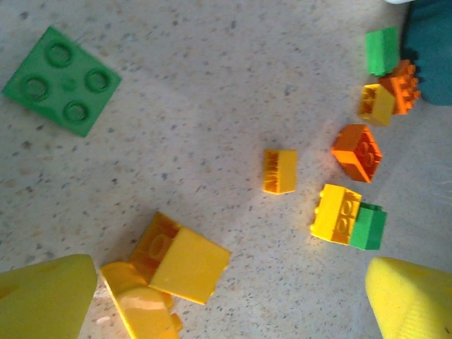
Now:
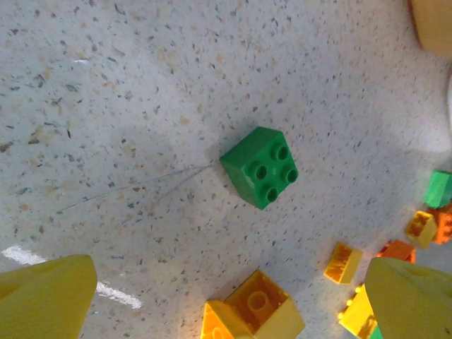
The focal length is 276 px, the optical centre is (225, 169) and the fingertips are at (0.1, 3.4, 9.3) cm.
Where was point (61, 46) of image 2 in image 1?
out of view
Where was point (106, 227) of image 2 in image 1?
out of view
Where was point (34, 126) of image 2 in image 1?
out of view
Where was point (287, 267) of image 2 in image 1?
[204, 197]
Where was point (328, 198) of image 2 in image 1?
[220, 102]
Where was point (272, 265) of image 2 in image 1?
[178, 202]
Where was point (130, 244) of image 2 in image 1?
out of view
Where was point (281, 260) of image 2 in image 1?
[189, 192]
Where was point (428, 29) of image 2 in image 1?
out of view
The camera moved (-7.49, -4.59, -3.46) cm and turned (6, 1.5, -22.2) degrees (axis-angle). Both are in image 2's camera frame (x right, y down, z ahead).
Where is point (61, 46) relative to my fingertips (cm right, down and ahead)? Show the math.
Match in image 1: out of view, so can't triangulate
Depth ≈ 9.9 cm
Right of the camera = (x − centre x) × depth / focal length = (61 − 225) × 9.9 / 276 = -5.9 cm
Down from the camera = (y − centre y) × depth / focal length = (46 − 169) × 9.9 / 276 = -4.4 cm
Offset = (right, down, depth) − fingertips = (-5.9, -4.4, 9.9) − (0.1, 3.4, 9.3) = (-6.0, -7.8, 0.6) cm
Between the fingers? no
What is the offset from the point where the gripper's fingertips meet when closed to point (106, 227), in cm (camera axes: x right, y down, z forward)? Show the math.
Match in image 1: out of view, so can't triangulate
Depth ≈ 12.5 cm
Right of the camera = (x − centre x) × depth / focal length = (106 − 225) × 12.5 / 276 = -5.4 cm
Down from the camera = (y − centre y) × depth / focal length = (227 − 169) × 12.5 / 276 = 2.6 cm
Offset = (right, down, depth) − fingertips = (-5.4, 2.6, 12.5) − (0.1, 3.4, 9.3) = (-5.5, -0.8, 3.2) cm
Between the fingers? no
